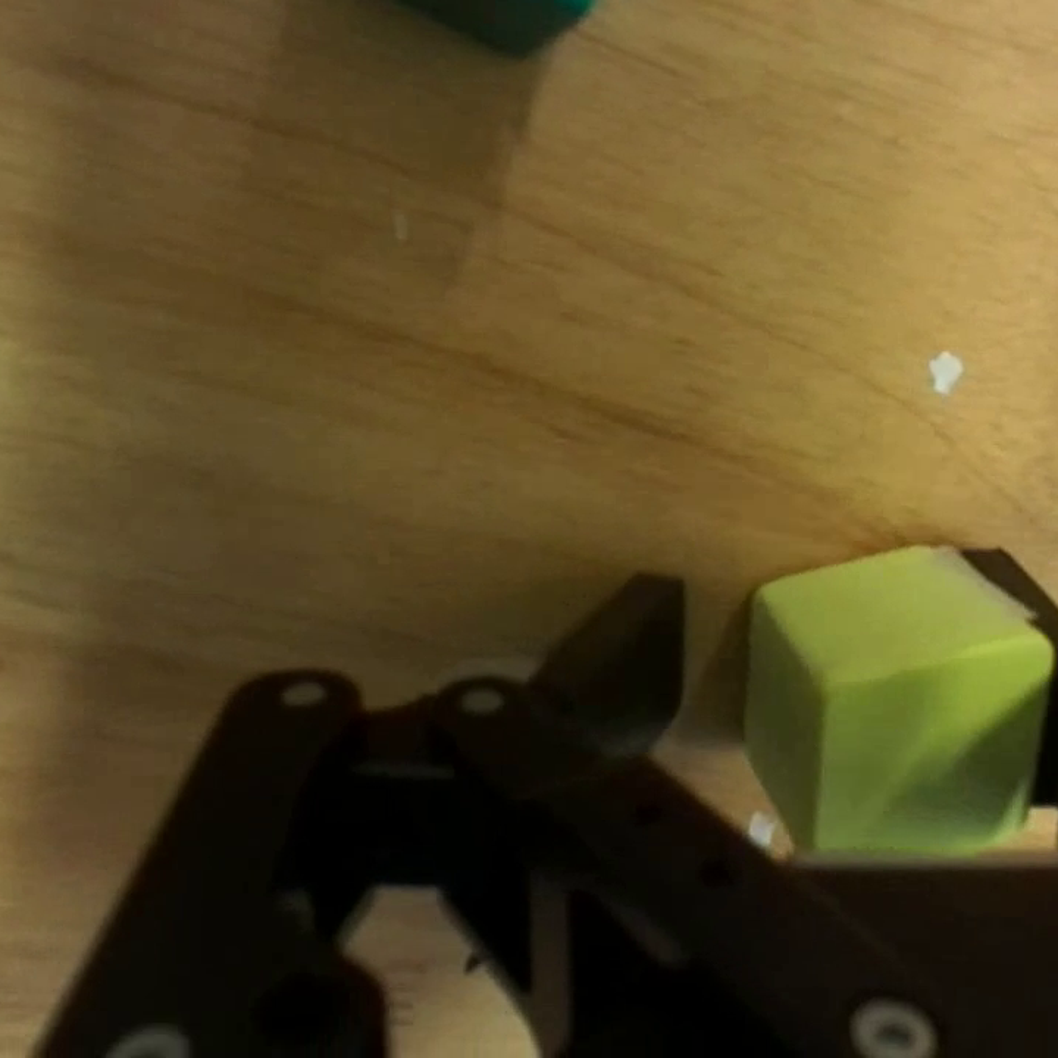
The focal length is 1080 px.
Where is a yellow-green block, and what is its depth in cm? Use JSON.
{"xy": [902, 711], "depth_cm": 14.1}
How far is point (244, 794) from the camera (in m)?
0.102
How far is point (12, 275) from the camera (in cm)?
13.4
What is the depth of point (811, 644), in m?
0.147
